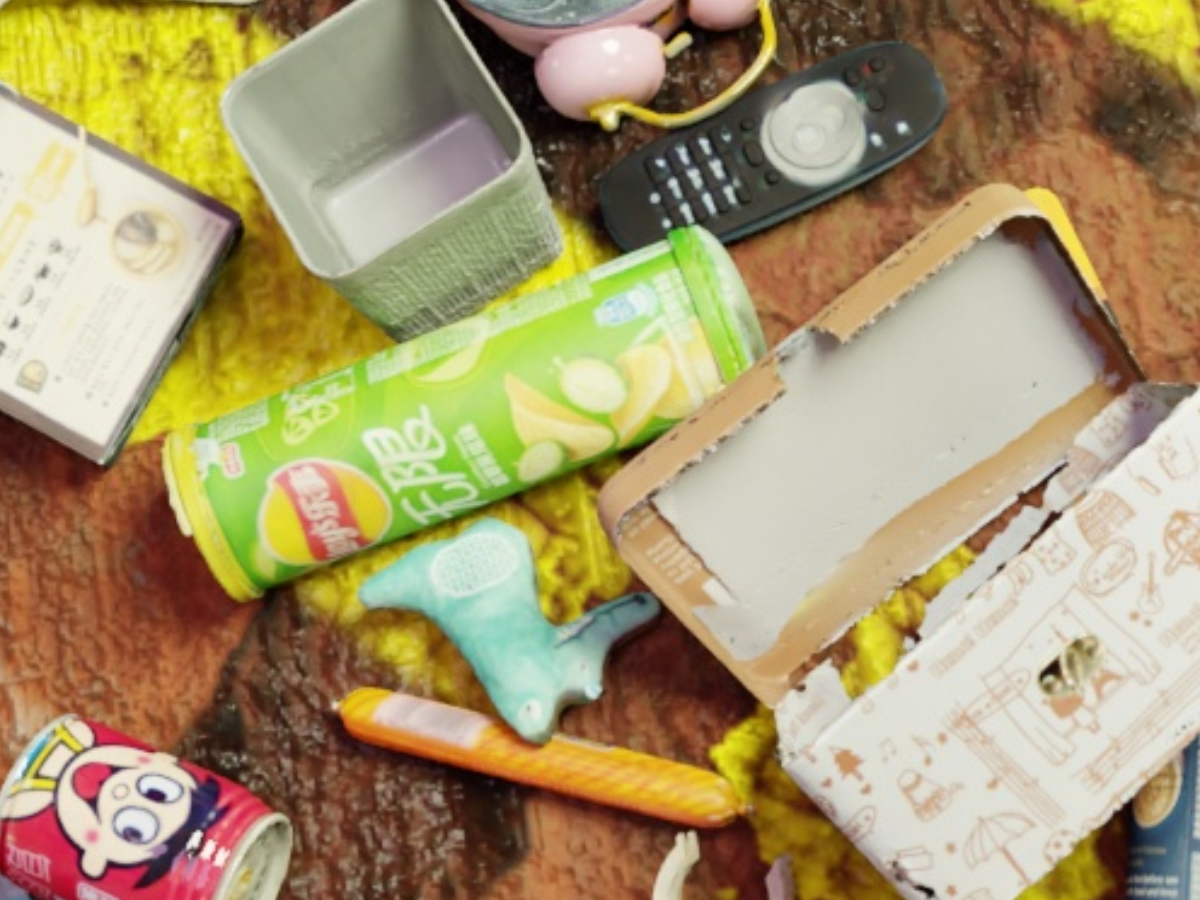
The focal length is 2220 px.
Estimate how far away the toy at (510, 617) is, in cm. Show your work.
Edges: (416, 546), (599, 697)
Physical span across the view ≈ 8.8 cm
Span in the image = √((599 − 416)² + (697 − 546)²) = 237 px
Depth = focal length × physical span ÷ span in the image = 2220 × 8.8 ÷ 237 = 82.4 cm
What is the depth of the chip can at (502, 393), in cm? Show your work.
Edges: (178, 526), (750, 297)
Physical span across the view ≈ 22.9 cm
Span in the image = √((750 − 178)² + (526 − 297)²) = 616 px
Depth = focal length × physical span ÷ span in the image = 2220 × 22.9 ÷ 616 = 82.5 cm
